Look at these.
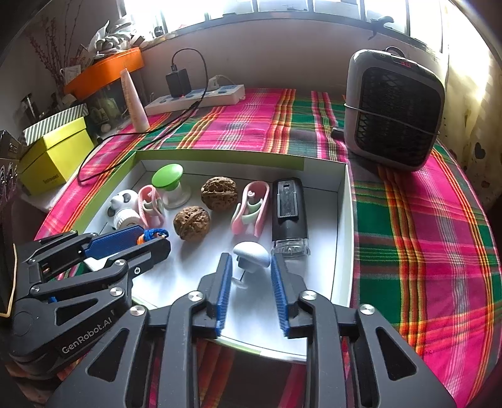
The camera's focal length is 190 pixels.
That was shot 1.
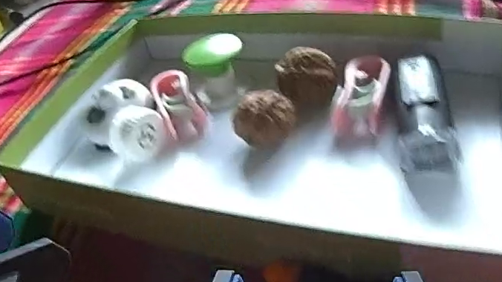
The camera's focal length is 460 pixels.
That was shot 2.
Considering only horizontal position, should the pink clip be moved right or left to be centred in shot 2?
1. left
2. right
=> 1
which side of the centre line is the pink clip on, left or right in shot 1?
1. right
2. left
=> 2
